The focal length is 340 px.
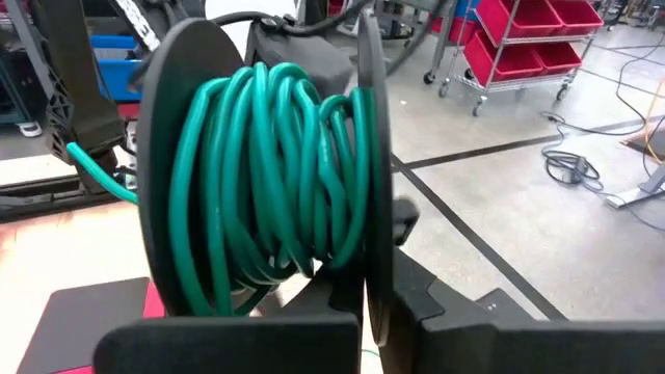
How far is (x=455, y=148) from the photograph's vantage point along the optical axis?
7.707 feet

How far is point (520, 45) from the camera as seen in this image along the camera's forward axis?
108.85 inches

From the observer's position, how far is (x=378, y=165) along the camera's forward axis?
0.072 m

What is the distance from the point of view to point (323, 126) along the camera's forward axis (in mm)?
87

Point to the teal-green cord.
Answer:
(272, 187)

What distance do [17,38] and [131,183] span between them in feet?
7.439

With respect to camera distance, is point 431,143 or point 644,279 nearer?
point 644,279

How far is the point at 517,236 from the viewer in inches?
66.25

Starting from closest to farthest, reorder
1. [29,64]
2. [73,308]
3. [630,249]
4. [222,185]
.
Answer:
[222,185]
[73,308]
[630,249]
[29,64]

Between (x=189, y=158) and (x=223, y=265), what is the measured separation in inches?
1.05

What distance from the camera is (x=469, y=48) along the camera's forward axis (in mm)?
2845

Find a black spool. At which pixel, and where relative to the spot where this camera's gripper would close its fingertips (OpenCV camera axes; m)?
[160, 156], offset (-0.050, -0.026, -0.033)

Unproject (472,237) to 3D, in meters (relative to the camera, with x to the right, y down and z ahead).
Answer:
(0.680, 0.237, 1.648)

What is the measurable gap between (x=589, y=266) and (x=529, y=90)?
2.397 metres

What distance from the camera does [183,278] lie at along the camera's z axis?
0.254 ft

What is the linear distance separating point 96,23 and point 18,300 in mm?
2867

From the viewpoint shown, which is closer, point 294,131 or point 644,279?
point 294,131

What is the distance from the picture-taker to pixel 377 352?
1.245 feet

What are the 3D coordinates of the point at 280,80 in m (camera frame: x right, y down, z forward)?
(-0.014, -0.029, 0.089)
